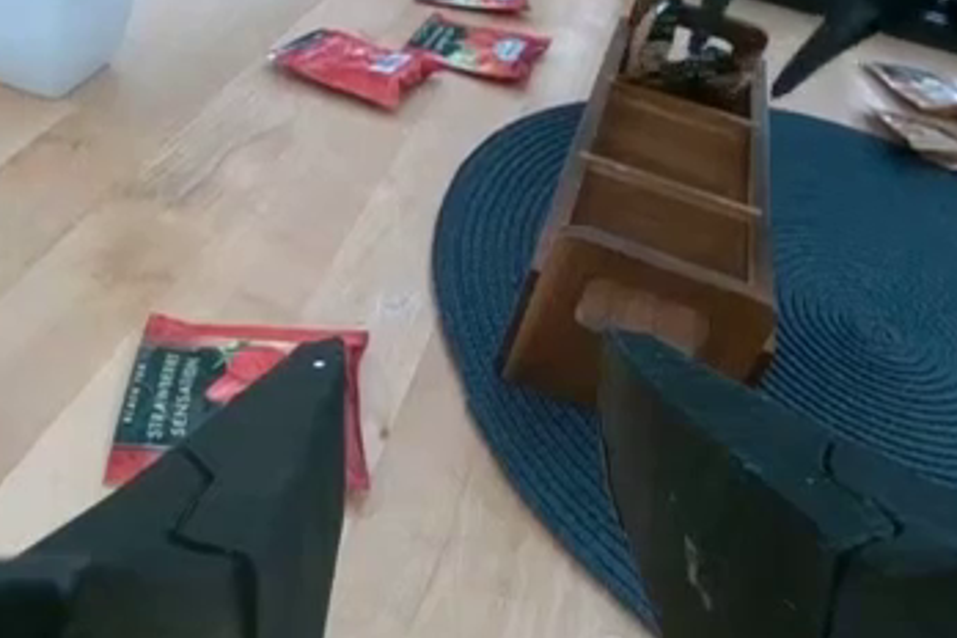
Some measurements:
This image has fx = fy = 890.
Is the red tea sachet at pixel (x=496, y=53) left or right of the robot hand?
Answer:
Right
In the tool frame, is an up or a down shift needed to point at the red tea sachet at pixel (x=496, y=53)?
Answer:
Down
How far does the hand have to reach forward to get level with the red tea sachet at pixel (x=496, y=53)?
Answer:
About 42.1 cm
